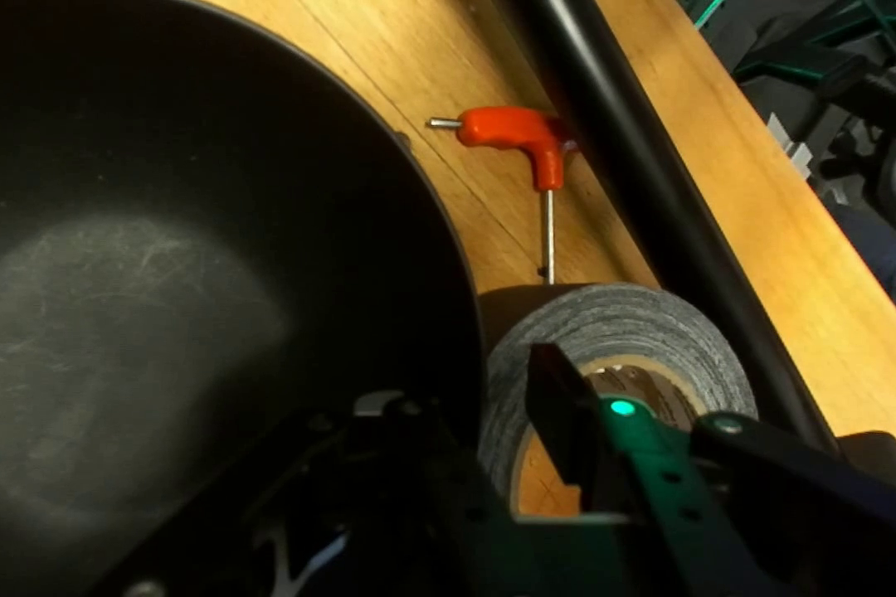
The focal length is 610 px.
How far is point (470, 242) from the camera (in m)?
0.236
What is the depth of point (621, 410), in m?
0.127
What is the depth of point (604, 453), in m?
0.113
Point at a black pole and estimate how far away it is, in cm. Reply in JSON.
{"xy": [568, 42], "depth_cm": 20.2}
